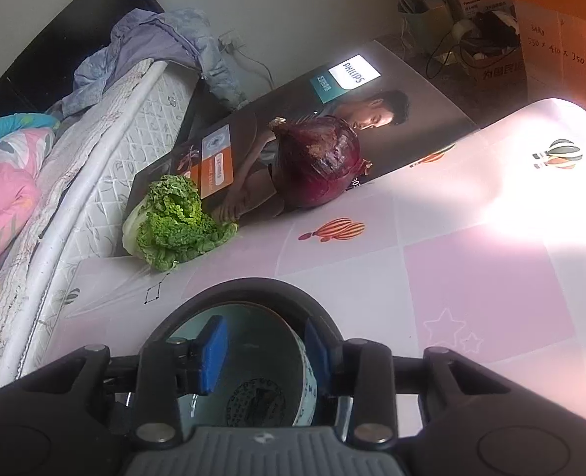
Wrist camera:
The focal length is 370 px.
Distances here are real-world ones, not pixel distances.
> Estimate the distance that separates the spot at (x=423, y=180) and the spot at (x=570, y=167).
Approximately 5 inches.
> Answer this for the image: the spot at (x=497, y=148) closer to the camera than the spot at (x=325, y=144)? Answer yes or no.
Yes.
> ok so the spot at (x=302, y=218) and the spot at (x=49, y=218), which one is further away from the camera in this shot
The spot at (x=49, y=218).
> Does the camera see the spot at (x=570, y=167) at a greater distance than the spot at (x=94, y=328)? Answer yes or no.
No.
